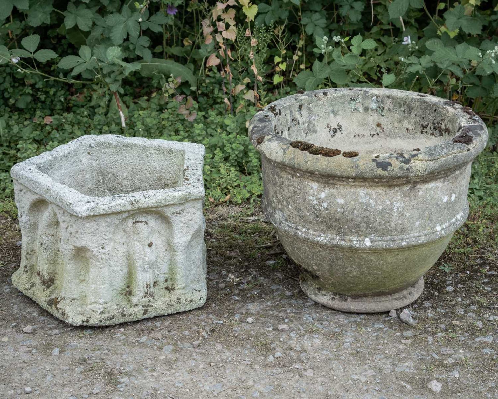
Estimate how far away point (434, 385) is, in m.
2.926
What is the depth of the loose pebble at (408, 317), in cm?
337.5
